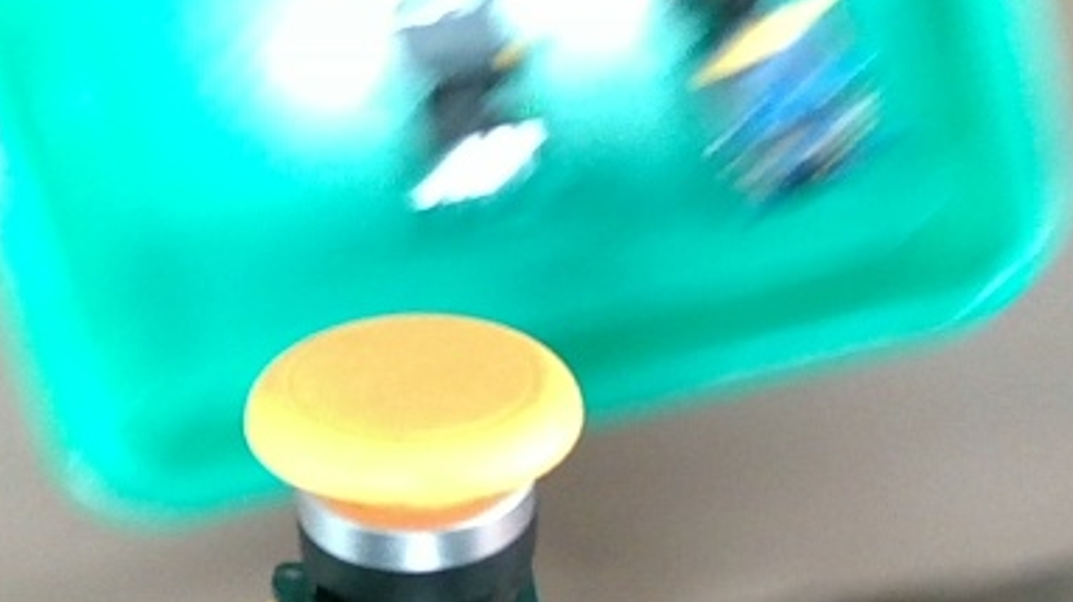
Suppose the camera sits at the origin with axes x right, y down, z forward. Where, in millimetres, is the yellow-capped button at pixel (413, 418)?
(-11, 11, 128)
